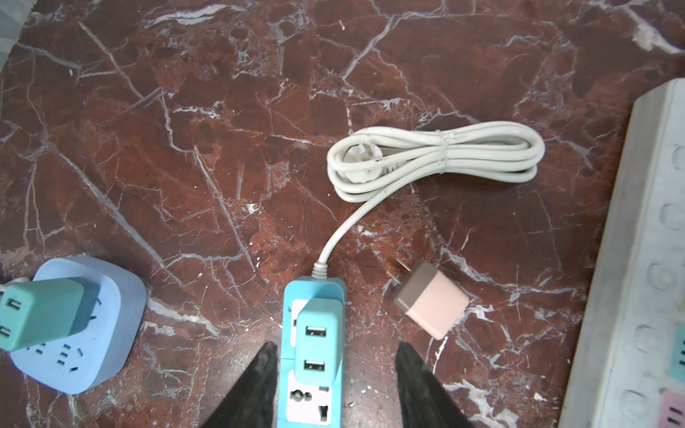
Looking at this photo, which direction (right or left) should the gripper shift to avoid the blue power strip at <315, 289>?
Right
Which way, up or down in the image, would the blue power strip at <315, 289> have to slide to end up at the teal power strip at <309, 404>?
Down
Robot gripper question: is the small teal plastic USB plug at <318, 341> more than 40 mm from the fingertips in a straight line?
Yes
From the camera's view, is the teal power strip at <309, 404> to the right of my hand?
No
